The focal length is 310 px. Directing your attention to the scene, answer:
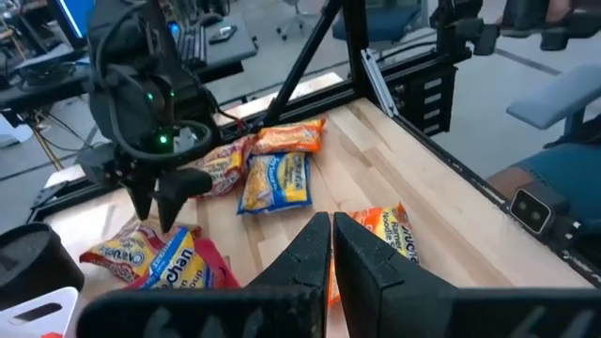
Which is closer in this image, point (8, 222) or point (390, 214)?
point (390, 214)

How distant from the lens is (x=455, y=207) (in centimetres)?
42.3

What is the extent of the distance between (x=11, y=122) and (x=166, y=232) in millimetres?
911

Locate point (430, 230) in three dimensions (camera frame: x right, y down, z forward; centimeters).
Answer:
(16.9, 7.8, 40.4)

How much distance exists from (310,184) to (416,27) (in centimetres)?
231.9

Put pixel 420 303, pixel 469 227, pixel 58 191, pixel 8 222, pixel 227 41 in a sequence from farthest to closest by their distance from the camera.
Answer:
pixel 8 222 → pixel 227 41 → pixel 58 191 → pixel 469 227 → pixel 420 303

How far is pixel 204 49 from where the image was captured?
104.2 centimetres

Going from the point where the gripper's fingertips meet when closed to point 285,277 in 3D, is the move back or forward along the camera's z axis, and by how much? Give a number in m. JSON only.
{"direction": "back", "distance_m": 0.048}

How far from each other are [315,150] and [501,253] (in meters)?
0.323

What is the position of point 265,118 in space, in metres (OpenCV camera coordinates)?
(-0.085, -0.120, 0.681)

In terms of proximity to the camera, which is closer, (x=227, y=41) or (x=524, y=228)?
(x=524, y=228)

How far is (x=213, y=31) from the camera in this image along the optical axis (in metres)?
1.241

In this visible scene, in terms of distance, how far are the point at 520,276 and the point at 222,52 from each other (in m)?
1.013

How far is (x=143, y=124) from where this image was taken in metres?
0.320

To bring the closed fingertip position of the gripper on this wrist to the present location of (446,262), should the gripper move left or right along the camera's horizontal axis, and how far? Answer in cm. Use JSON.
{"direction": "right", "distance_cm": 16.2}

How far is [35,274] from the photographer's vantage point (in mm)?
379

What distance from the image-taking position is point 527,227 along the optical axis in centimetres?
36.0

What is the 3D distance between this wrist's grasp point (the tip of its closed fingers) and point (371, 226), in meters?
0.278

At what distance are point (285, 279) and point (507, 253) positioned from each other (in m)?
0.387

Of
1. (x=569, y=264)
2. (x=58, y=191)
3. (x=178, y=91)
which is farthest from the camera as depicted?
(x=58, y=191)

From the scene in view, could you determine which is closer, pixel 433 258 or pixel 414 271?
pixel 414 271

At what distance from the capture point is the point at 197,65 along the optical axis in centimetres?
95.2

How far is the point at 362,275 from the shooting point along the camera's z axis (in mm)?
68

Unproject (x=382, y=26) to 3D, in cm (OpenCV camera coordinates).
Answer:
(57.3, -105.2, 218.7)

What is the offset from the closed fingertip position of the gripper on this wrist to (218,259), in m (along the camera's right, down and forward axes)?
(-0.112, 0.086, 0.256)

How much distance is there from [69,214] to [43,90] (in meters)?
0.517

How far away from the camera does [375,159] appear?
543 mm
